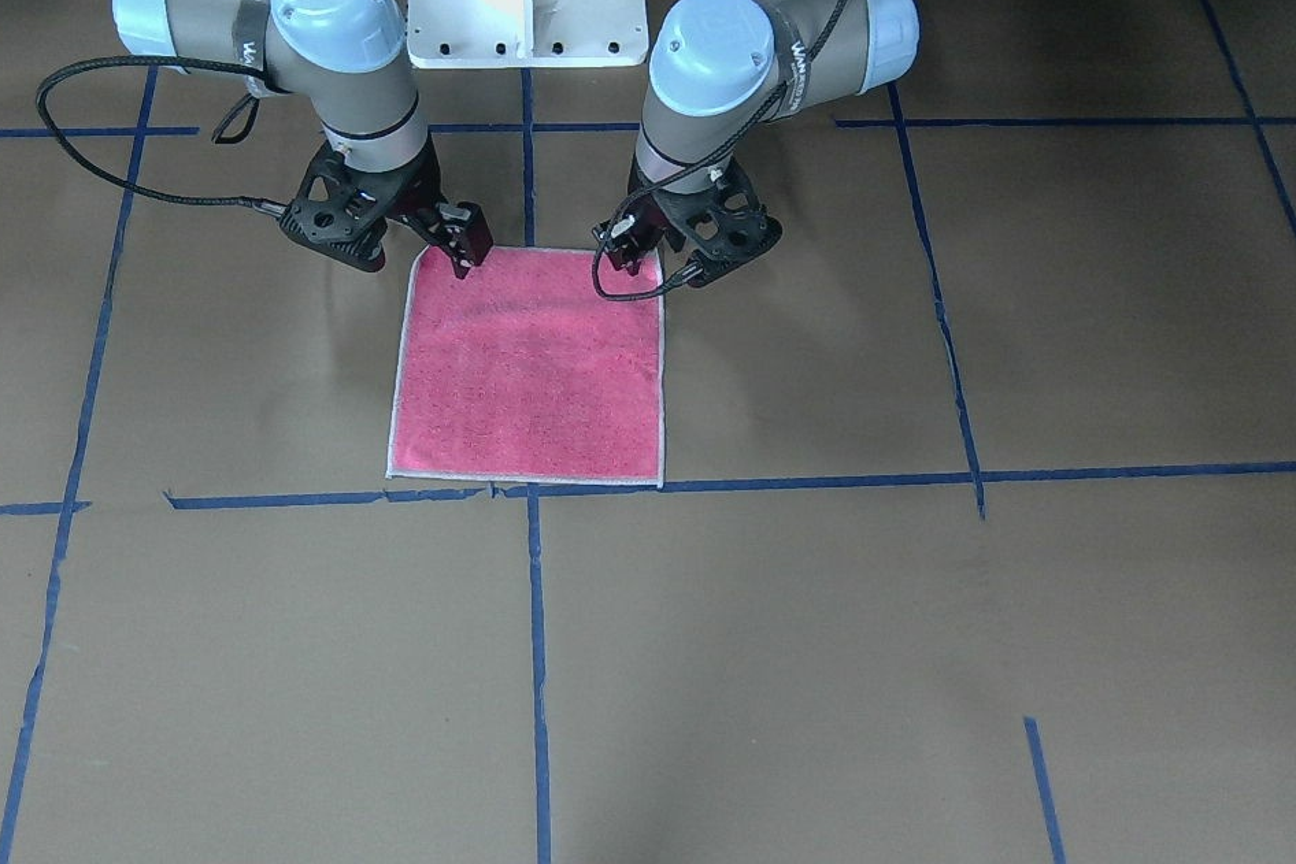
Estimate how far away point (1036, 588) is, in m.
0.817
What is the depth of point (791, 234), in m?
0.948
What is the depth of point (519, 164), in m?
0.971
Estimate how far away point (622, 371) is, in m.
0.880
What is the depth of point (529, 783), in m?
0.734
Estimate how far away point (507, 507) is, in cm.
82.3
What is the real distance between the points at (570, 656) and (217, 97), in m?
0.669
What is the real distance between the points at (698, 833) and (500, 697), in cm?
18.3
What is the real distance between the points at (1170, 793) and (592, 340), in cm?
60.3
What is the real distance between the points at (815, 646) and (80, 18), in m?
0.984
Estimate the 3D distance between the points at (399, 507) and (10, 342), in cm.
39.9
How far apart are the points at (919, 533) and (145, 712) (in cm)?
65.6
